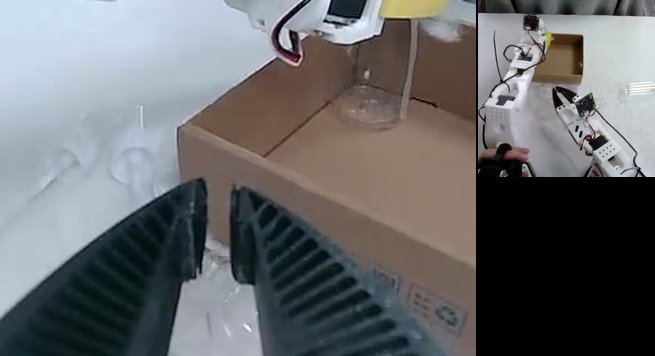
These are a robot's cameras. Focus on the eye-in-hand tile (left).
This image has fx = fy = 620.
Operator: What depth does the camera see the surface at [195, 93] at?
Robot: 41.9 cm
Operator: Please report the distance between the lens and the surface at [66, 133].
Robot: 38.2 cm
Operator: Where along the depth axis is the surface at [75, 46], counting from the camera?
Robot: 46.2 cm
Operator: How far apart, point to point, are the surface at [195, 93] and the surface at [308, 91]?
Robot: 8.6 cm
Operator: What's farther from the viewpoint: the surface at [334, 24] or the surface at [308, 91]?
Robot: the surface at [308, 91]
